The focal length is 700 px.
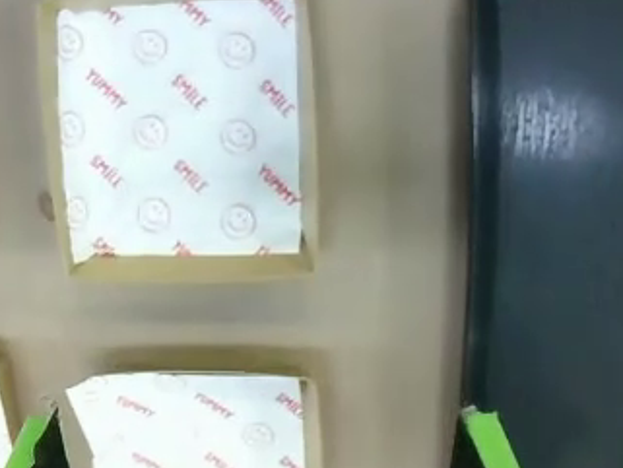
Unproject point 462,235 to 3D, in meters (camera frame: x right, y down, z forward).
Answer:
(0.079, 0.001, 0.359)

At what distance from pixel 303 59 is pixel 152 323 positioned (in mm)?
166

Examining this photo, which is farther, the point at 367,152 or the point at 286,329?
the point at 286,329

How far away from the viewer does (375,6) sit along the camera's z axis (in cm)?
33.2

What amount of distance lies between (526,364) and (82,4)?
0.997 feet

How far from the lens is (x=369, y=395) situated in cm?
38.6

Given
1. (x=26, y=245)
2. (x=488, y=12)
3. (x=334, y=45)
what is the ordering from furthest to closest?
(x=26, y=245), (x=334, y=45), (x=488, y=12)

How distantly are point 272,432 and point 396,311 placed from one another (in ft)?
0.337

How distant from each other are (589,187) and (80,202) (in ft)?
0.881

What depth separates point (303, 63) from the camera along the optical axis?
0.340 meters

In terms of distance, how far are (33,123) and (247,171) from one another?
4.72 inches

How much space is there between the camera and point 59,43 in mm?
343

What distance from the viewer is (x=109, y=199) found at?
36.4 centimetres

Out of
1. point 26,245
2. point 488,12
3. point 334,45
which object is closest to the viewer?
point 488,12

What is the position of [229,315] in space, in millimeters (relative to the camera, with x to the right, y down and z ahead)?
(-44, 44, 379)

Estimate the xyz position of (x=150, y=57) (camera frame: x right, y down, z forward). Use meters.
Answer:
(-0.081, -0.090, 0.344)

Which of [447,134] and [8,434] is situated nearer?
[447,134]

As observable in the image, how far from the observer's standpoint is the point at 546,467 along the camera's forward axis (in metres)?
0.387

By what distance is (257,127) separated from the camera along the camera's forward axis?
0.350 meters

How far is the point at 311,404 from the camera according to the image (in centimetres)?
38.5

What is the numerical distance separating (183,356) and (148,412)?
0.040 metres

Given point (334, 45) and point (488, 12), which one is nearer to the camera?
point (488, 12)

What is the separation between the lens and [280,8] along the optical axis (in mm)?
334
